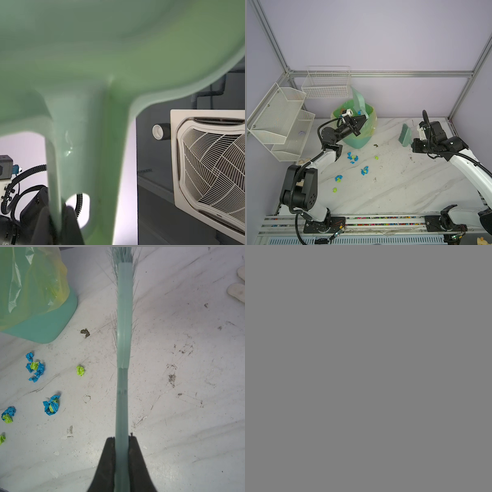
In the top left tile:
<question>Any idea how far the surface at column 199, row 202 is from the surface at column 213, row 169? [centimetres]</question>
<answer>37 centimetres</answer>
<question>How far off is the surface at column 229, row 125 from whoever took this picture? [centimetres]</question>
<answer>189 centimetres</answer>
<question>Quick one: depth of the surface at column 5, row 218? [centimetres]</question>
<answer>32 centimetres</answer>
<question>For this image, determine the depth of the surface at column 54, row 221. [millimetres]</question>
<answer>82 millimetres</answer>
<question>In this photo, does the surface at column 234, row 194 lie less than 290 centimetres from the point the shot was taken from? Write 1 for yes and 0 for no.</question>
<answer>1</answer>
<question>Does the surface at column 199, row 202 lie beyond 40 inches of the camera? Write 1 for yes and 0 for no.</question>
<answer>1</answer>
